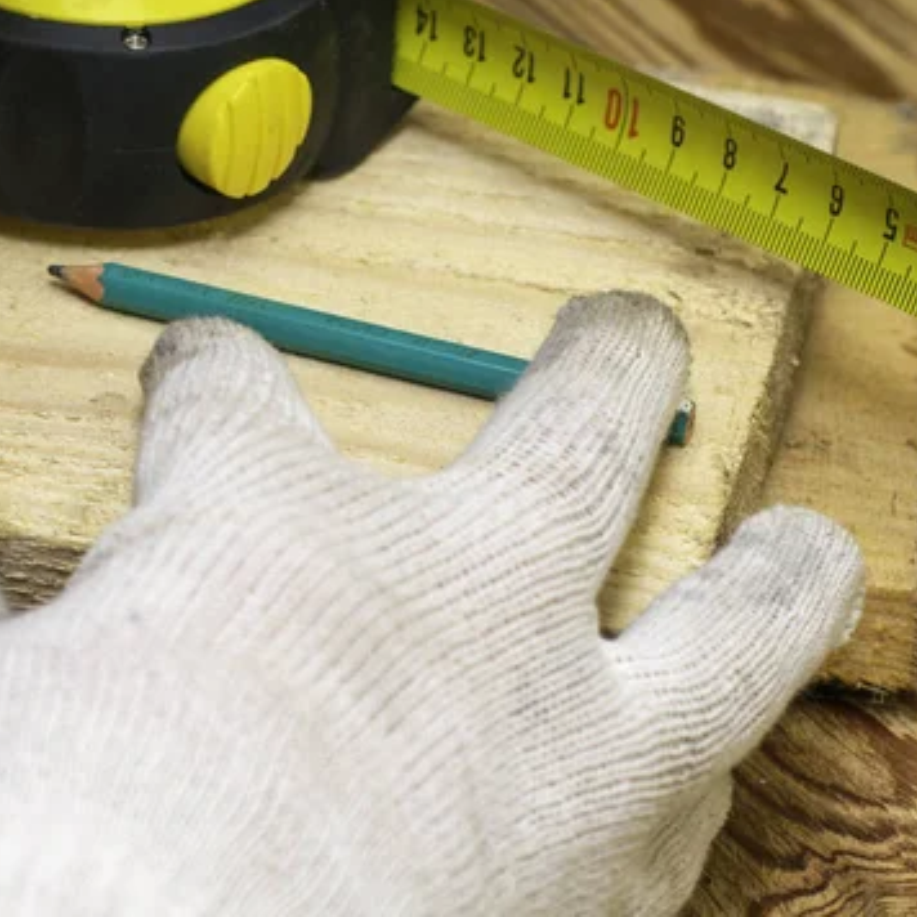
Edge to edge, the pencil at [315, 330] spans 7 millimetres.
The estimate for the length of the pencil at [315, 330] is 114 millimetres.
